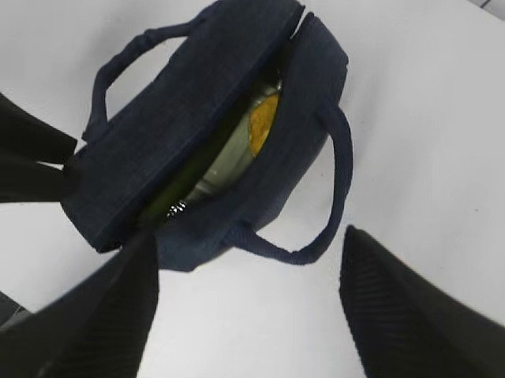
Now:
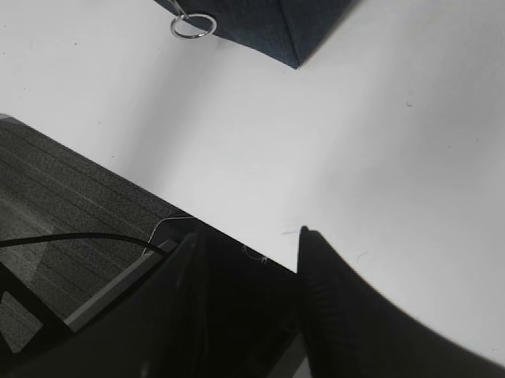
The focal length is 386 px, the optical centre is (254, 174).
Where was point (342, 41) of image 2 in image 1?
[231, 257]
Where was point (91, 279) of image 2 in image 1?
out of view
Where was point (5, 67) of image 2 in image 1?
out of view
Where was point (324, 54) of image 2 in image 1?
[218, 264]
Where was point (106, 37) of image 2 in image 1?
[50, 211]
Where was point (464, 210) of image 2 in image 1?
out of view
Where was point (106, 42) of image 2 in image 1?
[48, 215]
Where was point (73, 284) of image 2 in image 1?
out of view
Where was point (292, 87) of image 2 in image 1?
[193, 282]
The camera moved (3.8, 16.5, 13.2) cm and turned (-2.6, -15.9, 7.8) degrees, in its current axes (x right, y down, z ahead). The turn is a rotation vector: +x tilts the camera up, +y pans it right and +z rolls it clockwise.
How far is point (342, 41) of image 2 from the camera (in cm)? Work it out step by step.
Same point in image 1: (231, 257)
Lens distortion: small
Without the rotation = (231, 257) rotated by (2.6, 15.9, -7.8) degrees = (350, 236)
Disparity in y = 236 - 41 = 195 px
Pixels from centre = 236 - 174 = 62 px
Depth = (focal length * move down - pixels from centre * move ahead) / disparity = (386 * 16.5 - 62 * 13.2) / 195 = (6369 - 818.4) / 195 = 5550.6 / 195 = 28.5 cm
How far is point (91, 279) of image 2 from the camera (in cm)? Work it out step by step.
Same point in image 1: out of view, so can't triangulate
Depth ~ 127.4 cm
